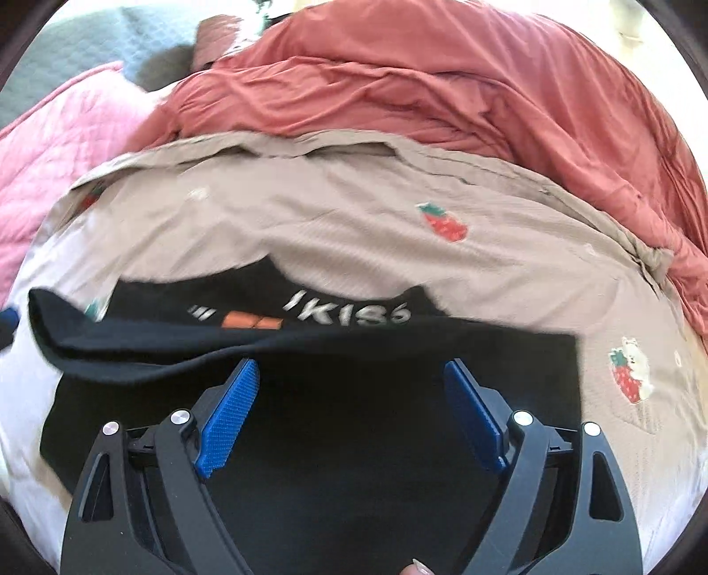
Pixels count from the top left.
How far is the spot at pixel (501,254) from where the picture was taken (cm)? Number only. 26.3
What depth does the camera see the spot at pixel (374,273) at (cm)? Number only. 23.4
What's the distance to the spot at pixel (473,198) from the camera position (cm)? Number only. 32.5
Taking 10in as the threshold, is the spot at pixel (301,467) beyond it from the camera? No
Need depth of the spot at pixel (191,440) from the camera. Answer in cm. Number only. 6.1
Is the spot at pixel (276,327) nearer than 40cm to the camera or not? Yes
